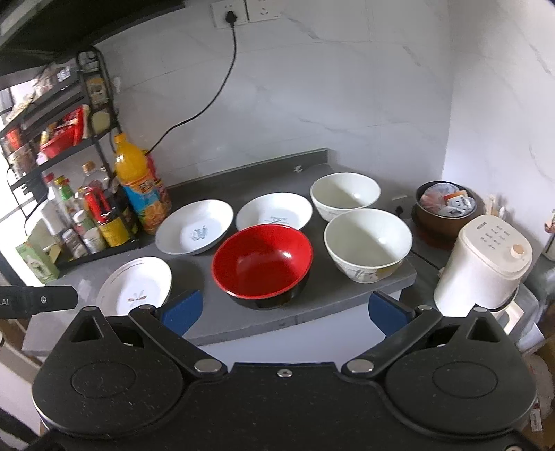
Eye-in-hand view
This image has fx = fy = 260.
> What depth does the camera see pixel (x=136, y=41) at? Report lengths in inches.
18.6 in
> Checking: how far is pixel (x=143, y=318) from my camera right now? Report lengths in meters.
0.076 m
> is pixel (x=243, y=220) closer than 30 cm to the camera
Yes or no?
no
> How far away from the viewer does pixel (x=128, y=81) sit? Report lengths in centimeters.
53.6 cm
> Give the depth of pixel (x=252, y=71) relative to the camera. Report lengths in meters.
0.622 m
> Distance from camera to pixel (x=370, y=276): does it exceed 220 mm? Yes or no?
yes
